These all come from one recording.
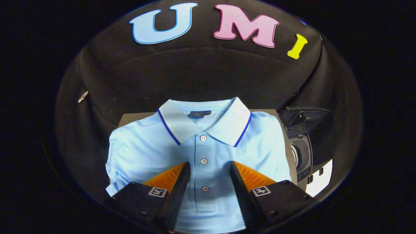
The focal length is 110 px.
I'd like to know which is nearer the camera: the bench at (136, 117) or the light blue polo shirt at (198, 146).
the light blue polo shirt
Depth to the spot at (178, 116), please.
around 6.6 inches
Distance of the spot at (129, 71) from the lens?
around 16.5 inches
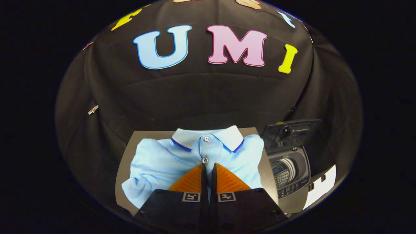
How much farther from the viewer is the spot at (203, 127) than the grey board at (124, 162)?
around 27.5 inches
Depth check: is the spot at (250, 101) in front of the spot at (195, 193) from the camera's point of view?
no
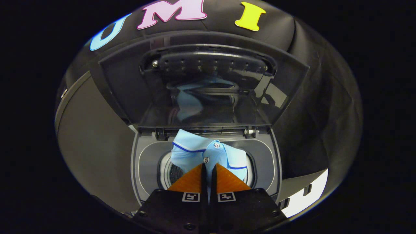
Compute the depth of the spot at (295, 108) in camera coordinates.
around 22.3 inches
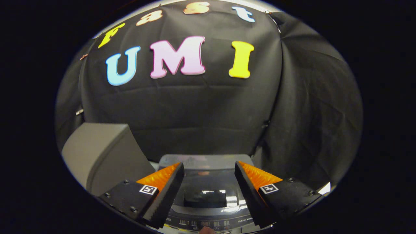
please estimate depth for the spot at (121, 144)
around 7.9 inches
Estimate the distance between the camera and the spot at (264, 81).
around 26.3 inches
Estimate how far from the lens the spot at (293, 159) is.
around 22.7 inches
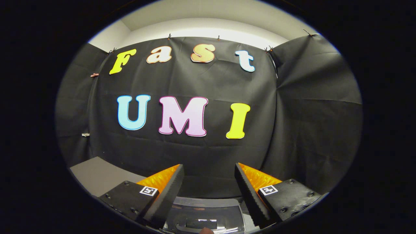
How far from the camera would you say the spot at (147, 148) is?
around 28.2 inches
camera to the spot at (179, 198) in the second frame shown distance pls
around 2.2 inches
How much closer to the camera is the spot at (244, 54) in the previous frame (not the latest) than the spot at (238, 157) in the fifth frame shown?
10.5 inches
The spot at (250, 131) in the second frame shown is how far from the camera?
around 11.1 inches
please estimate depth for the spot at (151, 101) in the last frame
around 27.4 inches
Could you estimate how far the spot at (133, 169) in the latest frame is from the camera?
around 27.2 inches
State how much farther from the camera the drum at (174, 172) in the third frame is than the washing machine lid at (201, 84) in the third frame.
around 5.0 inches
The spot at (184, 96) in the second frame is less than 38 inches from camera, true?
yes
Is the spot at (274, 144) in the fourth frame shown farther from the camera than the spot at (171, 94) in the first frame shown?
yes
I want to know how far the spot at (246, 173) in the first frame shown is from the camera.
around 3.9 inches
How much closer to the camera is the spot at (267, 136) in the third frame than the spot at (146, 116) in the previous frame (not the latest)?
16.9 inches
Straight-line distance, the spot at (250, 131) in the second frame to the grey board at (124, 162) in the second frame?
around 14.6 inches
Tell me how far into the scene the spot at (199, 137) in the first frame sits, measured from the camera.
around 5.7 inches
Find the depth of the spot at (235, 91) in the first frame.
around 29.0 inches
